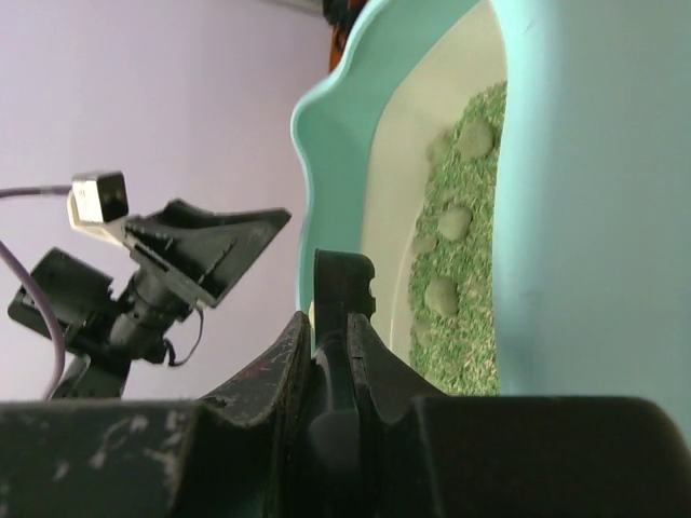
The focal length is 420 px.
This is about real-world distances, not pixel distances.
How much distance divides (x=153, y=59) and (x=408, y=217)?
564 mm

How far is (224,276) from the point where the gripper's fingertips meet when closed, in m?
0.23

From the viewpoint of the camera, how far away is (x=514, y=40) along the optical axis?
5.52 inches

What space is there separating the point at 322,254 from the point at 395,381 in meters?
0.11

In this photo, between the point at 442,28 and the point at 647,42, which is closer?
the point at 647,42

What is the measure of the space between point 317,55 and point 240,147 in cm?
23.6

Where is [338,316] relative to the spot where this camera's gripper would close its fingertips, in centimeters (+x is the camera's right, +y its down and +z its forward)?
(0.1, 0.1, 1.4)

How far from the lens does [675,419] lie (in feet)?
0.41

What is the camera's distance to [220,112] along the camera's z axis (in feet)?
2.49

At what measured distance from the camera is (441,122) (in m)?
0.41

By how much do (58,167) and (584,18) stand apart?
2.537 ft

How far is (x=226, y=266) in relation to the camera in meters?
0.35

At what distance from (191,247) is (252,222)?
54 millimetres

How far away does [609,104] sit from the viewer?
0.13 m

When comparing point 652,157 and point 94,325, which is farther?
point 94,325

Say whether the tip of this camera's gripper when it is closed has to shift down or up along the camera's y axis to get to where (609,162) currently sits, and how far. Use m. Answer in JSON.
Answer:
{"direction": "up", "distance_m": 0.051}

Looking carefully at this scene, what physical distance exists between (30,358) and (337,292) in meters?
0.70

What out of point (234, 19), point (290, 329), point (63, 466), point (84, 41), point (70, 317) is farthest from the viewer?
point (234, 19)

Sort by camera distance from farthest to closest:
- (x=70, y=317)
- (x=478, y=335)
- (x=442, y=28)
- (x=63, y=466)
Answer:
(x=70, y=317), (x=478, y=335), (x=442, y=28), (x=63, y=466)

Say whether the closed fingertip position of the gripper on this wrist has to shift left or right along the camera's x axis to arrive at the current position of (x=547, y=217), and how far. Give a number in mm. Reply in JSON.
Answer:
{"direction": "right", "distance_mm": 65}

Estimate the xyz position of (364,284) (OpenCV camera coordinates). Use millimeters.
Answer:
(8, 9, 185)

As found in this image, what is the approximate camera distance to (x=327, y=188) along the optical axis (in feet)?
1.29

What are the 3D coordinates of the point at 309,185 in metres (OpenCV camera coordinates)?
(-0.032, -0.070, 0.381)

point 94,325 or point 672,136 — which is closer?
point 672,136

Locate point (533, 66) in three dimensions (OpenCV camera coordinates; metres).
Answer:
(0.060, -0.063, 0.134)

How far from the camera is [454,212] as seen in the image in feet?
1.31

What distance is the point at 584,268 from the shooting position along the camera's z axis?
0.13 meters
